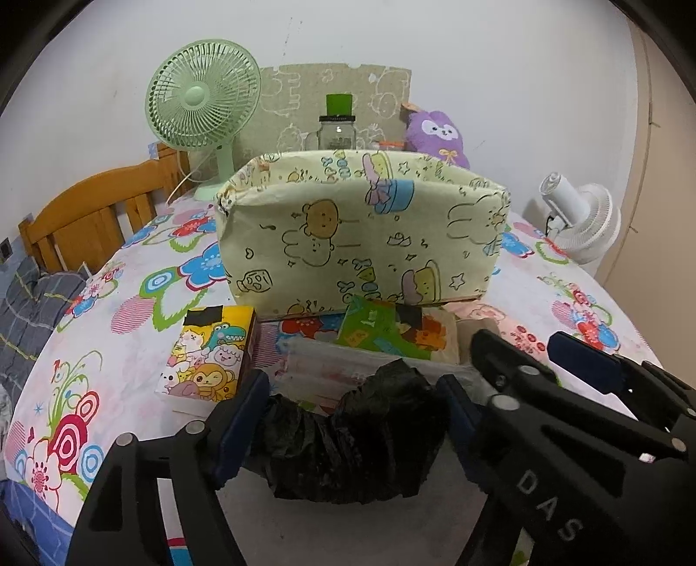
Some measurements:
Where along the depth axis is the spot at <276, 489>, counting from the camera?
0.077m.
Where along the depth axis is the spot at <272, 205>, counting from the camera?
0.129m.
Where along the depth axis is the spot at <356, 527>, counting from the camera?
0.091m.
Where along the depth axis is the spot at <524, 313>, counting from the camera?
0.205m.
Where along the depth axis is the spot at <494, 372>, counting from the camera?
0.086m.
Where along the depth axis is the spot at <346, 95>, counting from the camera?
0.398m.
